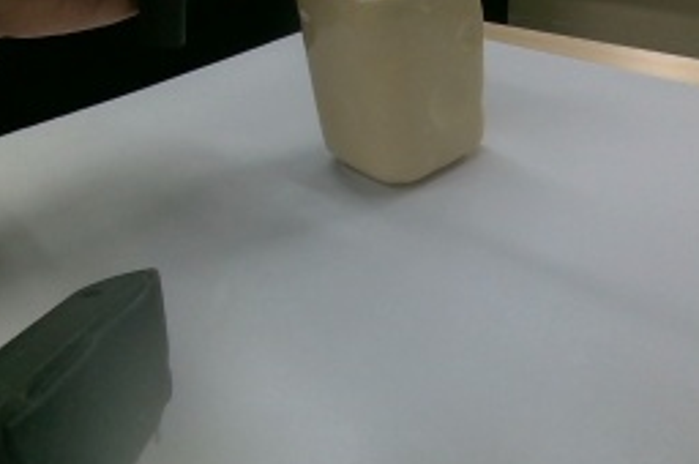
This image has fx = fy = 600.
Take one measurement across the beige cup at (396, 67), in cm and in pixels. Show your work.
True span: about 9.6 cm
Opposite edges: (311, 73), (480, 63)
Span in the image = sqrt((480 - 311)^2 + (73 - 63)^2) = 169 px
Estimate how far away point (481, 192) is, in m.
0.34
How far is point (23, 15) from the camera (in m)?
0.29
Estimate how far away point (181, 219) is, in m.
0.35
